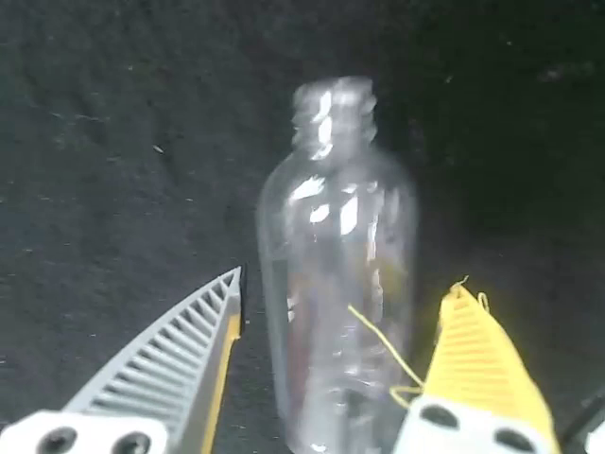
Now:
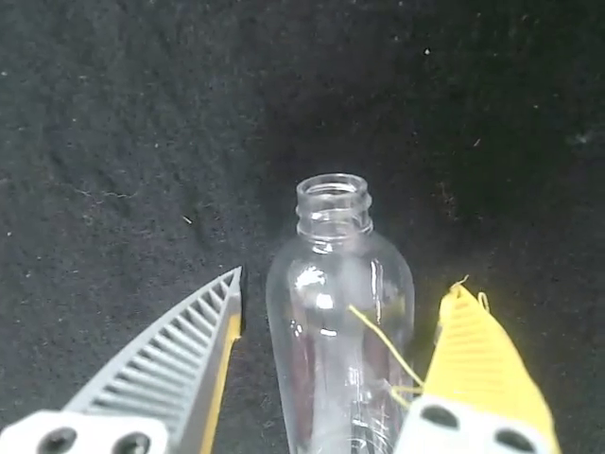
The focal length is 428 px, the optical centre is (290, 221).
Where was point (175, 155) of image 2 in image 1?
[149, 79]
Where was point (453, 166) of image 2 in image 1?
[427, 105]
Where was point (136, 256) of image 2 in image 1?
[107, 186]
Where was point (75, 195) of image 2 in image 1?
[47, 117]
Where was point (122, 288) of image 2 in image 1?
[91, 219]
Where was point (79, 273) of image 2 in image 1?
[49, 202]
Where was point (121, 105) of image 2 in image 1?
[97, 23]
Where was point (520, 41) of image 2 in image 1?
out of view
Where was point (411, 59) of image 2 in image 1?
out of view
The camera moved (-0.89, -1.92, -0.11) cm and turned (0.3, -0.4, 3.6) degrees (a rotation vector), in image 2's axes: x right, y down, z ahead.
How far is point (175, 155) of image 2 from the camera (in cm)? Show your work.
Match in image 1: (149, 79)
Lens distortion: small
Without the rotation = (149, 79) rotated by (-0.3, 0.4, -3.6) degrees = (144, 91)
Parallax in y = 91 − 155 = -64 px
Pixels from centre = 91 − 221 = -130 px
Depth = (focal length × move down − pixels from centre × move ahead) / parallax = (428 × (-1.92) − (-130) × (-0.11)) / (-64) = (-821.76 − 14.3) / (-64) = -836.06 / (-64) = 13.1 cm
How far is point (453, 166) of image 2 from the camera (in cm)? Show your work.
Match in image 1: (427, 105)
Lens distortion: small
Without the rotation = (427, 105) rotated by (-0.3, 0.4, -3.6) degrees = (423, 99)
Parallax in y = 99 − 166 = -67 px
Pixels from centre = 99 − 221 = -122 px
Depth = (focal length × move down − pixels from centre × move ahead) / parallax = (428 × (-1.92) − (-122) × (-0.11)) / (-67) = (-821.76 − 13.42) / (-67) = -835.18 / (-67) = 12.5 cm
